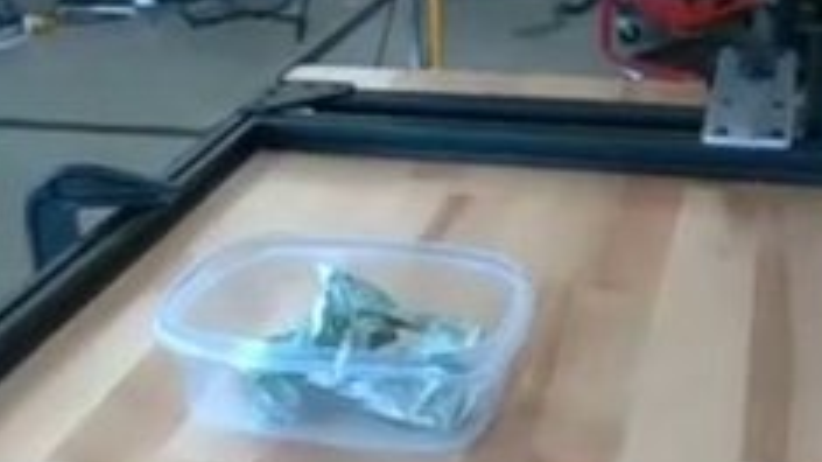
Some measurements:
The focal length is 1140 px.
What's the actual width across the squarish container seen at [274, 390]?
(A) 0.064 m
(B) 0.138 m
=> B
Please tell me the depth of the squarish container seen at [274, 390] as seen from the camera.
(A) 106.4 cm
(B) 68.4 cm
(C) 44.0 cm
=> C
